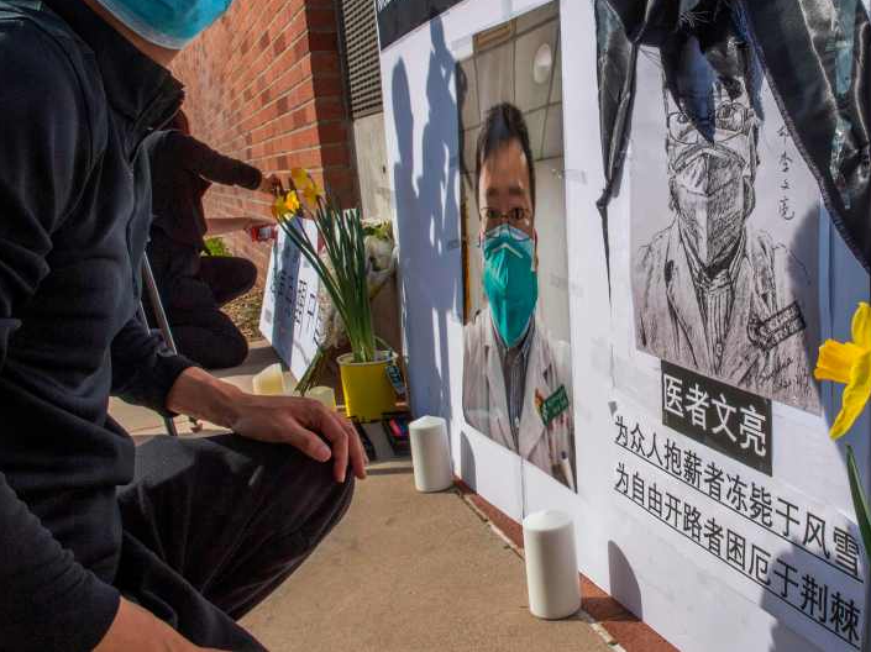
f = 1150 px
Input: In three-dimensional space, how far apart are point [678, 325] and the bouquet of flowers at pixel [337, 262]? (Unit: cm) Return JSON.
Output: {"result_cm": 87.6}
Input: Compute the depth of the bouquet of flowers at pixel [337, 262] in camera coordinates. (Unit: cm) Return JSON.
Output: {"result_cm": 179.7}
Input: Which object, point [678, 325] or point [533, 356], has more distance to the camera? Return JSON.
Output: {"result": "point [533, 356]"}
Input: Given 80 cm, is point [671, 371] nearer the camera than that? Return JSON.
Output: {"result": false}
